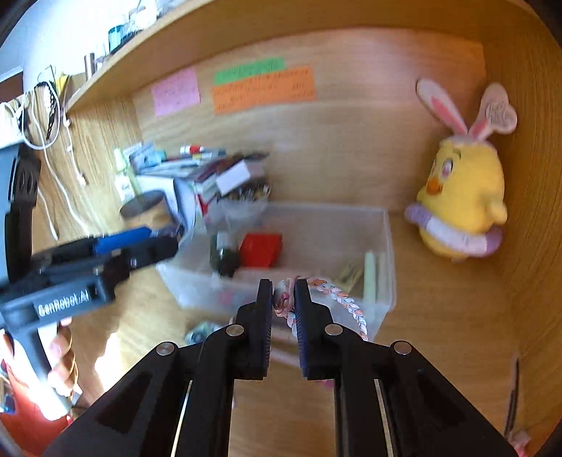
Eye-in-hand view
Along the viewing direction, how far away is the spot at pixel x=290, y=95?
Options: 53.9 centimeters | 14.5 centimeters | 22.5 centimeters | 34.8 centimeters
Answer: 34.8 centimeters
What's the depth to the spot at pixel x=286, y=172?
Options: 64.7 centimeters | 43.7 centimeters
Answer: 43.7 centimeters
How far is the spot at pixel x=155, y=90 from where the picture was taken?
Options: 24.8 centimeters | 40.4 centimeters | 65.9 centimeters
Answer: 40.4 centimeters
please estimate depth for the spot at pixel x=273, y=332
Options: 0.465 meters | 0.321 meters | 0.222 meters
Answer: 0.222 meters
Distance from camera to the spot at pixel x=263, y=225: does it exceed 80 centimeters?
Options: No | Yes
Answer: No
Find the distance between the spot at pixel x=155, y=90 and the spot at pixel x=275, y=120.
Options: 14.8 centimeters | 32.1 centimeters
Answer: 32.1 centimeters
